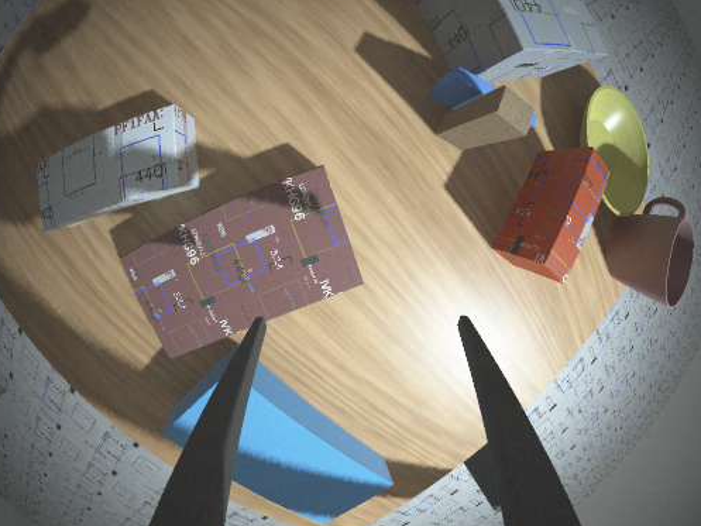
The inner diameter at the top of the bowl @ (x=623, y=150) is 124 millimetres.
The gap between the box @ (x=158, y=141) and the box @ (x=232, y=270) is 19 millimetres.
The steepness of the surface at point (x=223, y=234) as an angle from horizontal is 0 degrees.
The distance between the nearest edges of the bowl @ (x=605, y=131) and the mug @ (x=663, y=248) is 13 millimetres.
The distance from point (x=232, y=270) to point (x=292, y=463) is 152 millimetres.
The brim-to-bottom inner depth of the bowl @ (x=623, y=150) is 30 millimetres.
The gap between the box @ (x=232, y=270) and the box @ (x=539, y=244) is 110 millimetres.
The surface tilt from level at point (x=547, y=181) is 90 degrees.
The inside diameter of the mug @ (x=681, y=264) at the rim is 93 millimetres.
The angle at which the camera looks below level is 75 degrees.
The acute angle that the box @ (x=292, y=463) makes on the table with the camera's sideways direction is 51 degrees.
